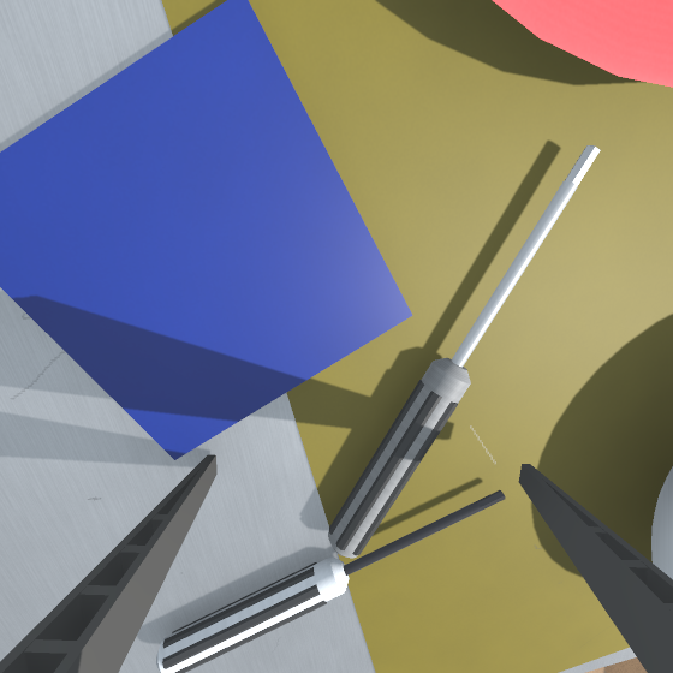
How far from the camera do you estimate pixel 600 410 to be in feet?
0.445

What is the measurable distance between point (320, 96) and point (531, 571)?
0.203 m

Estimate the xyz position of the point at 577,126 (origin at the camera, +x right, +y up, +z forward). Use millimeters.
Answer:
(67, 58, 99)

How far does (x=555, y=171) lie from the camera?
0.336 feet

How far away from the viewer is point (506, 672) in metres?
0.186

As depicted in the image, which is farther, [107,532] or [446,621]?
[446,621]

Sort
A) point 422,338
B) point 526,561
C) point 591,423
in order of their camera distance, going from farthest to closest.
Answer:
point 526,561 → point 591,423 → point 422,338

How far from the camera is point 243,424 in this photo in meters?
0.114

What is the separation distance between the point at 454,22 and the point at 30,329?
0.133 metres

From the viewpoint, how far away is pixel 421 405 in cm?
10.9

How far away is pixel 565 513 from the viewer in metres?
0.091

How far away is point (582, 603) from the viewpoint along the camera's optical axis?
0.176 meters

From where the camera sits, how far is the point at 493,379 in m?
0.123

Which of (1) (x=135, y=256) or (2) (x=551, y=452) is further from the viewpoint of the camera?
(2) (x=551, y=452)

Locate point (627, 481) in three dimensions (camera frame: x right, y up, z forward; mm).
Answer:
(124, -62, 152)

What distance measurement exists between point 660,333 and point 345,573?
0.144m

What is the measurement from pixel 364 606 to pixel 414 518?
0.049 metres
